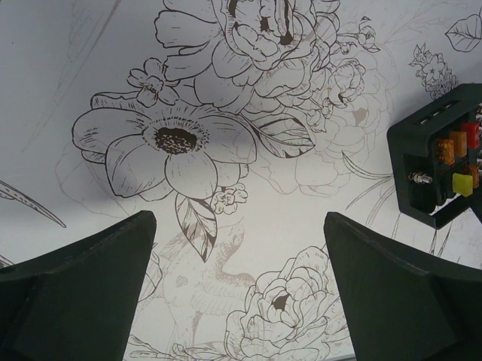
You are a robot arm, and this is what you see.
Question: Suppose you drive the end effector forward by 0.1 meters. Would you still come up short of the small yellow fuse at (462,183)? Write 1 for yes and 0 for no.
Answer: 0

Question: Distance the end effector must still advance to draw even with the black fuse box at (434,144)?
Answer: approx. 0.069 meters

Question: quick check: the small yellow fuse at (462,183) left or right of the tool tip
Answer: right

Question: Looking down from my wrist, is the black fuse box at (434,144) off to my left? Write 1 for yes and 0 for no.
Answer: 0

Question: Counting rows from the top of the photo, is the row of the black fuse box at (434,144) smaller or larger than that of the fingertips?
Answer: smaller

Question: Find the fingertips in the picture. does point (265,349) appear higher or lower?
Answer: lower

